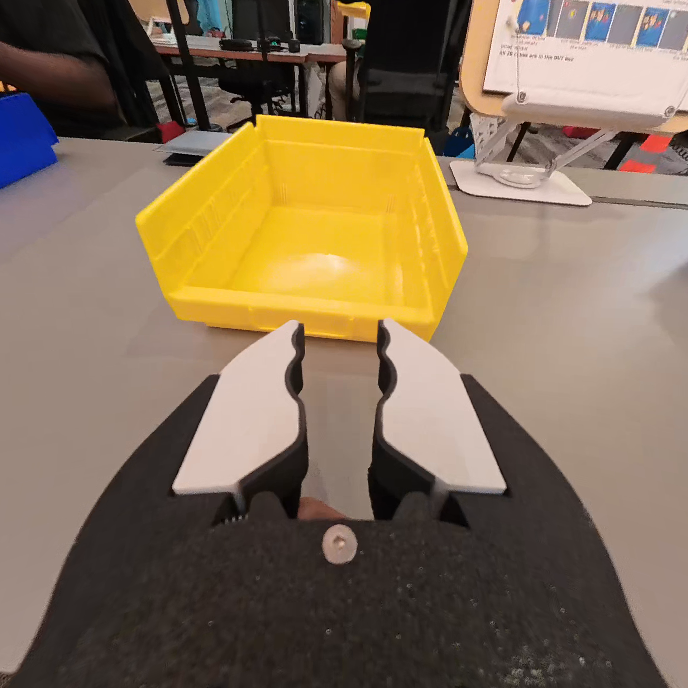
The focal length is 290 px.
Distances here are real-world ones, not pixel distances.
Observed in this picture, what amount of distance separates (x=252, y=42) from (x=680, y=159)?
411.6 cm

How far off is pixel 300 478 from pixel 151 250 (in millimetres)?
192

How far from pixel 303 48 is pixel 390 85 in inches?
37.60

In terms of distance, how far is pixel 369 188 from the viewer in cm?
40.4

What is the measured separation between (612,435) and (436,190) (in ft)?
0.778

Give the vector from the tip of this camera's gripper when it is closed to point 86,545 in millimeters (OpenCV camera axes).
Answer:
(-45, 46, -91)

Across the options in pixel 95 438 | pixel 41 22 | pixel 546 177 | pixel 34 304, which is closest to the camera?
pixel 95 438

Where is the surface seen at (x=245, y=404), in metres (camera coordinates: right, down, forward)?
(-0.028, 0.017, 0.082)

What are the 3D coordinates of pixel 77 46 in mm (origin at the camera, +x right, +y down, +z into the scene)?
(-657, -733, 711)

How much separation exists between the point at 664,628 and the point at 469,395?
0.189 m

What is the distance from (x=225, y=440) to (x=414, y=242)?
267mm

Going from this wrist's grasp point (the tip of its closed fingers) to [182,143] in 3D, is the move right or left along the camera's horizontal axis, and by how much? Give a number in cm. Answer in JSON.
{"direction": "left", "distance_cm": 27.7}

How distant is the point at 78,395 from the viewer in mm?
211

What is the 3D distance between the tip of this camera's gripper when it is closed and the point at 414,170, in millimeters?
313

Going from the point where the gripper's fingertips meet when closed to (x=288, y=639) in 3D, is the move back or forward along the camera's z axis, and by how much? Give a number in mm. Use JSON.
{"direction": "back", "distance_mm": 104}

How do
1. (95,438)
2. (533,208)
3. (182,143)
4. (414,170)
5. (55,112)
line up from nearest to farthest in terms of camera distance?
(95,438) < (414,170) < (533,208) < (182,143) < (55,112)

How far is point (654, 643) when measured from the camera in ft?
0.465

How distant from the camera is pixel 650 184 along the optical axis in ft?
1.838

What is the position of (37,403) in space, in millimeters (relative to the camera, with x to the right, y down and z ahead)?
(-218, 42, 205)

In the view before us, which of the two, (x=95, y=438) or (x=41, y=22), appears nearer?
(x=95, y=438)

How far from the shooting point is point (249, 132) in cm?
33.6

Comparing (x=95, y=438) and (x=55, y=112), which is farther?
(x=55, y=112)

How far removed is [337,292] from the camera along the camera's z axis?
0.989ft

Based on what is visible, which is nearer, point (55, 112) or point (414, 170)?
point (414, 170)

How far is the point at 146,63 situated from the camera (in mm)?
954

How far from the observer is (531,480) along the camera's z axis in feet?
0.206

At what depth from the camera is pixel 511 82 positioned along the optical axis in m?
0.372
